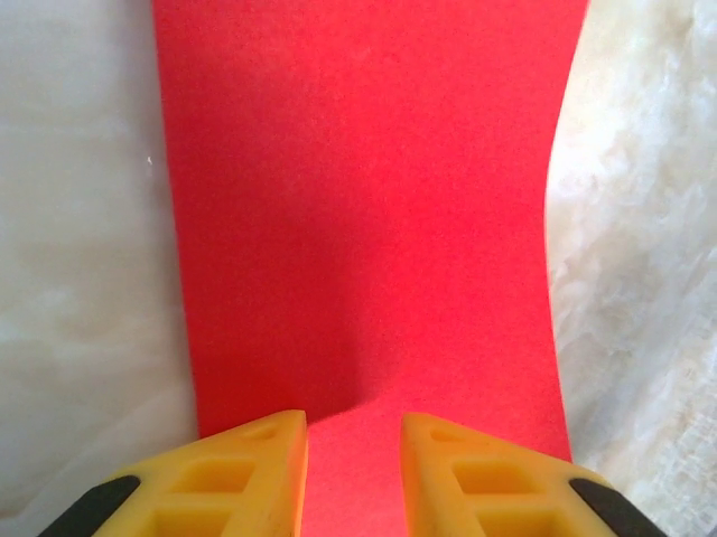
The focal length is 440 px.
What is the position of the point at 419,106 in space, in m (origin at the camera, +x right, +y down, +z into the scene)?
(0.014, -0.034, 0.091)

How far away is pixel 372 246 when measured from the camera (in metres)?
0.09

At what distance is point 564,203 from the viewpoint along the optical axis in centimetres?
12.6

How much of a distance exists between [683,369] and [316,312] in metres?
0.23

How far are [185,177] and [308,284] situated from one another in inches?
1.21

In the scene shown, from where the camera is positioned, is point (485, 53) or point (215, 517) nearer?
point (215, 517)

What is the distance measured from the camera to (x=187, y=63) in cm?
6.4

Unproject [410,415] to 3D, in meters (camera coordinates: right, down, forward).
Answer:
(0.012, 0.028, 0.087)

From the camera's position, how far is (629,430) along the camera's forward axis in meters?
0.21

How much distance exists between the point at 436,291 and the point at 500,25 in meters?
0.06

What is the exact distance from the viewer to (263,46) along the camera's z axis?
0.230ft

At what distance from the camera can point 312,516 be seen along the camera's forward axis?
0.10m

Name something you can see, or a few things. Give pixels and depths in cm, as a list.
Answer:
- table [78, 280]: 6.4 cm
- sheet [370, 201]: 9.0 cm

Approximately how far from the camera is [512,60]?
10.1 cm

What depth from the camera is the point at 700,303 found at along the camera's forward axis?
0.699 feet

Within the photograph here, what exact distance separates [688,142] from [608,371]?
0.09 metres

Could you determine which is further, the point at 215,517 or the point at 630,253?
the point at 630,253

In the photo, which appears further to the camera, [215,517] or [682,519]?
[682,519]
